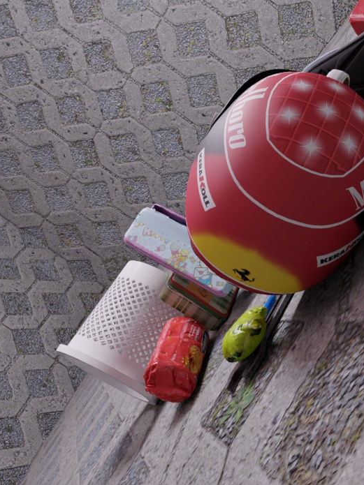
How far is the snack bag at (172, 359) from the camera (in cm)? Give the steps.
Endpoints: (194, 320), (161, 399)
Real size: about 13.1 cm
Size in pixels = sqrt((194 - 161)^2 + (399 - 320)^2) = 86 px
Focal length: about 640 px
Distance = focal length * real size / size in pixels = 640 * 13.1 / 86 = 97.5 cm
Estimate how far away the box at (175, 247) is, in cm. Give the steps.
Endpoints: (129, 227), (235, 288)
Real size: about 19.9 cm
Size in pixels = sqrt((235 - 129)^2 + (288 - 227)^2) = 122 px
Distance = focal length * real size / size in pixels = 640 * 19.9 / 122 = 104.4 cm
